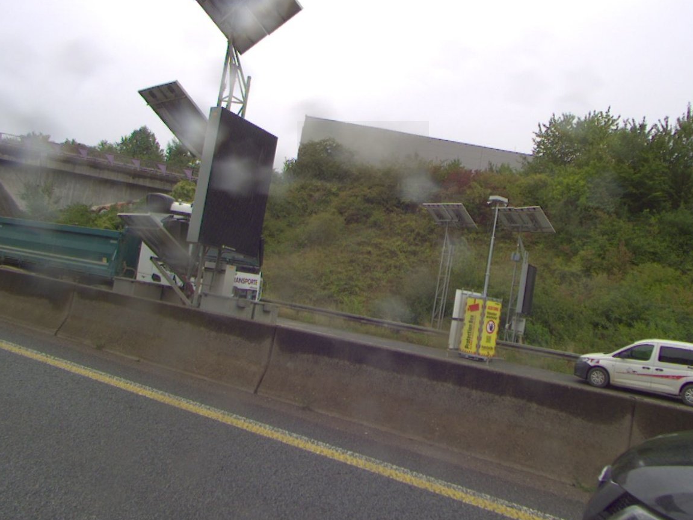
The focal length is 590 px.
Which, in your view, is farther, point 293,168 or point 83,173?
point 293,168

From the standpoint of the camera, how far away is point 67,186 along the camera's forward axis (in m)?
53.2

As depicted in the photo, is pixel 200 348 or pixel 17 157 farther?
pixel 17 157

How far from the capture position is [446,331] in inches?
983

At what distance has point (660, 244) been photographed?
99.1 feet

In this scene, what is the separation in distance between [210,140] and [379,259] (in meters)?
28.4

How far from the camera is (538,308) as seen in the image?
27.4 m

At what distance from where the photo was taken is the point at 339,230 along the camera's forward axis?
4024cm

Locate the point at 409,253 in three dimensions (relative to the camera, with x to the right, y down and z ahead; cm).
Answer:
(403, -39, 3751)

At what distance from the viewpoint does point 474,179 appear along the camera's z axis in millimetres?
41322

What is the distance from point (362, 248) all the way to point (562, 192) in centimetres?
1293

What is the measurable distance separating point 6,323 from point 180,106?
14.4 ft

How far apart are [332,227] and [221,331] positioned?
110ft

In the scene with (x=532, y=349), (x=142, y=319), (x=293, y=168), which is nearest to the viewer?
(x=142, y=319)

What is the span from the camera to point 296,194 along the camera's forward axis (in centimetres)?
4637

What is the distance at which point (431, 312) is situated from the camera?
29.1m

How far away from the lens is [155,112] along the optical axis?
35.7ft

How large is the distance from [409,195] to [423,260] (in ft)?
26.1

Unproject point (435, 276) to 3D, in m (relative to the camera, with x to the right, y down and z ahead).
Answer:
(4.42, 0.80, 29.24)

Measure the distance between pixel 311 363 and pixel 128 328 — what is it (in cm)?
319

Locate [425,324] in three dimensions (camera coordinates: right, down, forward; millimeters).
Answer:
(3781, 2978, 28156)

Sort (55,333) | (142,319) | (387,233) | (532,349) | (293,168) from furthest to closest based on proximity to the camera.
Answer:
(293,168), (387,233), (532,349), (55,333), (142,319)
